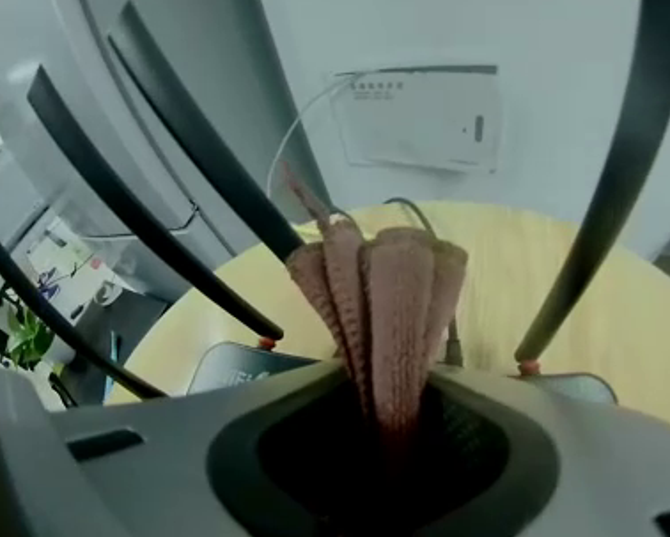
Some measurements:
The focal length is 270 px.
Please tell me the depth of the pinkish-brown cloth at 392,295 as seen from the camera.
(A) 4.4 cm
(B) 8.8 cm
(B)
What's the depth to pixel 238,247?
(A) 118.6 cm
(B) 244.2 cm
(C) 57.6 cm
(C)
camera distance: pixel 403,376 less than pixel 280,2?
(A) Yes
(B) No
(A)
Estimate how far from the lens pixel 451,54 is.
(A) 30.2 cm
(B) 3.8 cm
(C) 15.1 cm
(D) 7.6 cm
(A)
